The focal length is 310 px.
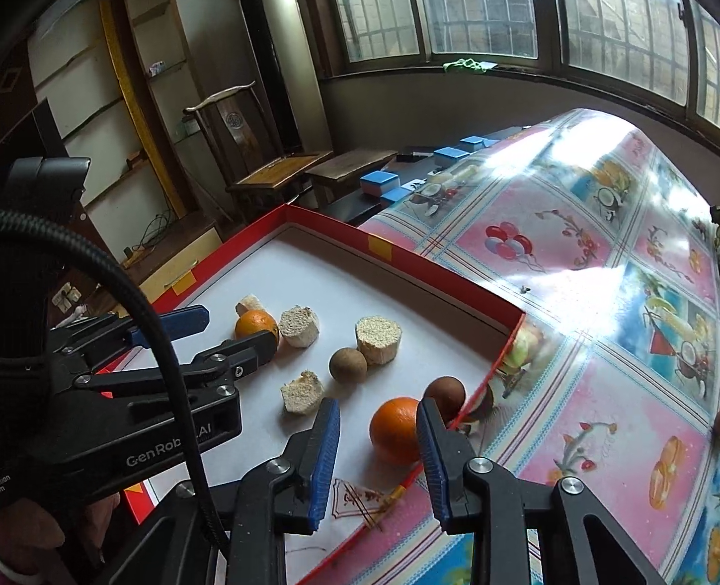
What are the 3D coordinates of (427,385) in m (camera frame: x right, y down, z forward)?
(0.037, 0.050, 0.158)

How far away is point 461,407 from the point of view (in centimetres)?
14.4

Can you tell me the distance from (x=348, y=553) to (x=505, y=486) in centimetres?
11.1

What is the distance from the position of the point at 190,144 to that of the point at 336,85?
36.33 inches

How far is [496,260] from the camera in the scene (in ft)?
0.81

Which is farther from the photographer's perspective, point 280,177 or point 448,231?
point 280,177

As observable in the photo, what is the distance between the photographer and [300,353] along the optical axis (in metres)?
0.21

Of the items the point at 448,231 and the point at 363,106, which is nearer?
the point at 448,231

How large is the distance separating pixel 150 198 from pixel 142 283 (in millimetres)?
623

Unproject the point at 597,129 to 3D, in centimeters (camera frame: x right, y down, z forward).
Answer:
(34.6, -26.2, 30.8)

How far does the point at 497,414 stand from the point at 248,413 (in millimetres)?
157

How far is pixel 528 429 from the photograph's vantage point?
0.15 m

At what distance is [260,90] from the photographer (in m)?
1.38

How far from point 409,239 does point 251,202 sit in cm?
135.9

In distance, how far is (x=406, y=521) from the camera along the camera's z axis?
125 millimetres

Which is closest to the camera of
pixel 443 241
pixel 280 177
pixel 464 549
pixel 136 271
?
pixel 464 549

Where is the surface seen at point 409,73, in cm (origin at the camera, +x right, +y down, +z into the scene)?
(22.6, -109.7, 122.6)

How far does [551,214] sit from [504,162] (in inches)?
3.49

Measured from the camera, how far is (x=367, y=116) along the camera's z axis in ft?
5.16

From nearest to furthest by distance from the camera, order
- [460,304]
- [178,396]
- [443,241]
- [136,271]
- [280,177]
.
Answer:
[178,396]
[460,304]
[443,241]
[280,177]
[136,271]

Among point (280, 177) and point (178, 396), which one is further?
point (280, 177)

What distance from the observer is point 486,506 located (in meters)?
0.06

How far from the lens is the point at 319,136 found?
1.71 m
